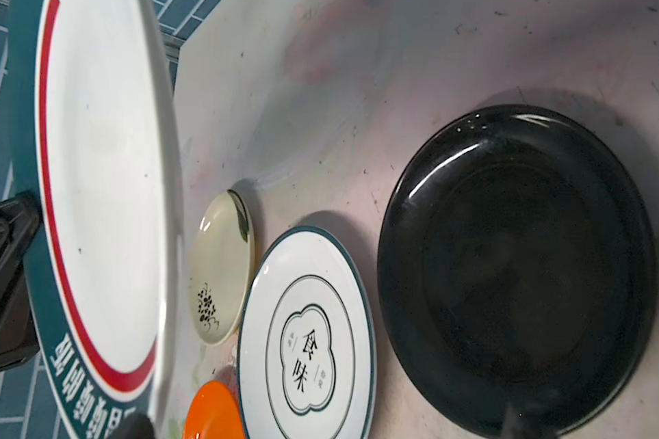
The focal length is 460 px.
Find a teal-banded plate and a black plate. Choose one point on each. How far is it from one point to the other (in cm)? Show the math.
Teal-banded plate: at (96, 151), depth ≈ 17.5 cm
Black plate: at (515, 256), depth ≈ 23.2 cm
Offset across the image ≈ 18.9 cm
Depth offset = 23.2 − 17.5 = 5.7 cm
Total distance = √(offset across the image² + depth offset²) = √(18.9² + 5.7²) = 19.7 cm
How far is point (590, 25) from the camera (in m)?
0.23
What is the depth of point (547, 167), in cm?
22.2
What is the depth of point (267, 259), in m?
0.41
